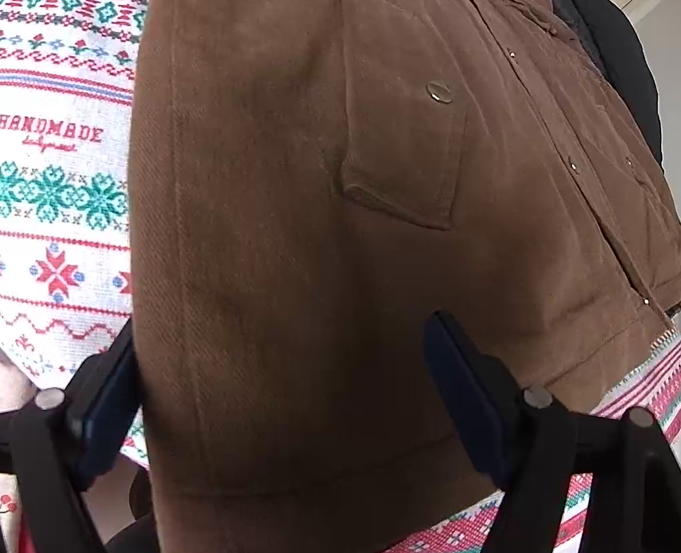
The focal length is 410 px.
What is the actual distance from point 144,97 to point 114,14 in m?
0.068

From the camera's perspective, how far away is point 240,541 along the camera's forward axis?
9.0cm

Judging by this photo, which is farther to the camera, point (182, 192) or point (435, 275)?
point (435, 275)

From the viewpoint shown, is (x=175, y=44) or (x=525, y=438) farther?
(x=175, y=44)

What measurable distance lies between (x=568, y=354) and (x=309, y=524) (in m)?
0.146

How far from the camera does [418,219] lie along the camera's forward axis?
6.22 inches

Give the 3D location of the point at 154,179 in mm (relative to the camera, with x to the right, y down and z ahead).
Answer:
(-53, -27, 104)

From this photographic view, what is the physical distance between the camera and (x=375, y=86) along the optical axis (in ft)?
0.547

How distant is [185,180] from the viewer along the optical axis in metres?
0.109

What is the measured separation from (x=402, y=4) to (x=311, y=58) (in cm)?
11.0

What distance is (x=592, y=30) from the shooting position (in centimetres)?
57.2

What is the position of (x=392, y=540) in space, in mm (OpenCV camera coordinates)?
(19, 86, 111)

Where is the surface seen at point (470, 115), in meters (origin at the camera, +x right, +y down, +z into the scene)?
(0.069, -0.080, 0.190)

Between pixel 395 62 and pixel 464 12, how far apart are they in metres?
0.147

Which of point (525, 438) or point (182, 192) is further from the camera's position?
point (182, 192)

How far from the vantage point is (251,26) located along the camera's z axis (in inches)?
5.56

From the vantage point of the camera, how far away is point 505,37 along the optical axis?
0.944 ft

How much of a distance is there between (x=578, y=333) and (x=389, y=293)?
0.118 meters

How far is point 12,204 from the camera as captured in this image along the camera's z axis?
3.74 inches

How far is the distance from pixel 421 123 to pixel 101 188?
0.446 ft

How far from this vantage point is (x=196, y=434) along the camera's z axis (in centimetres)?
9.4

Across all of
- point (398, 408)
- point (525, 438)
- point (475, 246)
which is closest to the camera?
point (525, 438)

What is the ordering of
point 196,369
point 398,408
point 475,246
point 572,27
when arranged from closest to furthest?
1. point 196,369
2. point 398,408
3. point 475,246
4. point 572,27
